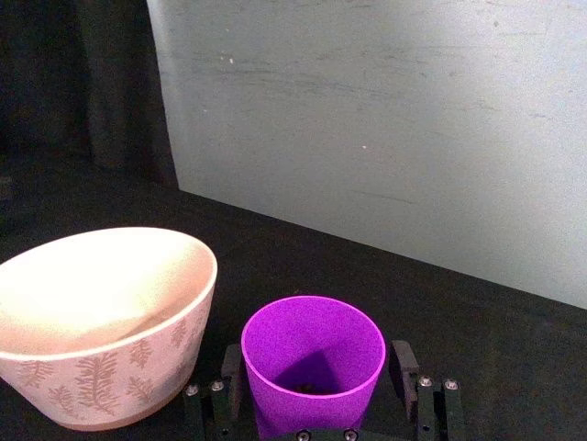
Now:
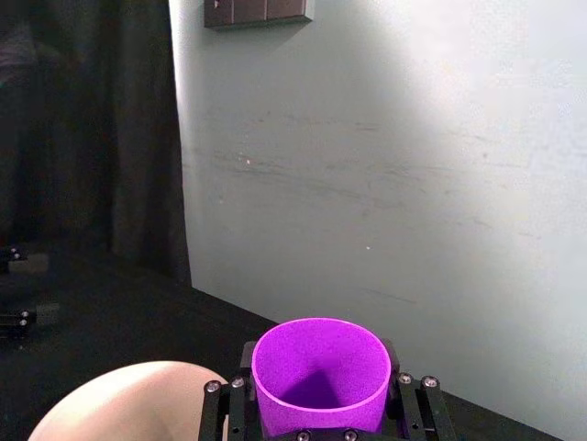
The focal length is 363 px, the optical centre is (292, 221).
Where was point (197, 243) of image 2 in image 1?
[185, 160]
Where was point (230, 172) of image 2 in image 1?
[212, 75]
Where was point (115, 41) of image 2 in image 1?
out of view
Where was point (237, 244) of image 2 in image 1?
[226, 156]
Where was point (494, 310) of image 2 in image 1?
[497, 203]
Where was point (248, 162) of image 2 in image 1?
[231, 61]
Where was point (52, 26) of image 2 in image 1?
out of view
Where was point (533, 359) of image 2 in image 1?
[534, 250]
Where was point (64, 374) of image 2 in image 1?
hidden
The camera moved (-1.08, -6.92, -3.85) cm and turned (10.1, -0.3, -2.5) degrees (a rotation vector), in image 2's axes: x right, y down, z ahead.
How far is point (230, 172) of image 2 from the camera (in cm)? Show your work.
Same point in image 1: (212, 75)
Lens distortion: small
Without the rotation = (212, 75) rotated by (-10.1, 0.3, 2.5) degrees = (223, 142)
Parallax in y = 142 − 172 = -30 px
Pixels from centre = 142 − 221 = -79 px
Depth = (focal length × move down − pixels from centre × move ahead) ÷ parallax = (363 × (-6.92) − (-79) × (-3.85)) ÷ (-30) = (-2511.96 − 304.15) ÷ (-30) = -2816.11 ÷ (-30) = 93.9 cm
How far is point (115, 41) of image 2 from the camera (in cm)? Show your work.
Same point in image 1: out of view, so can't triangulate
Depth by eye ≈ 82.7 cm
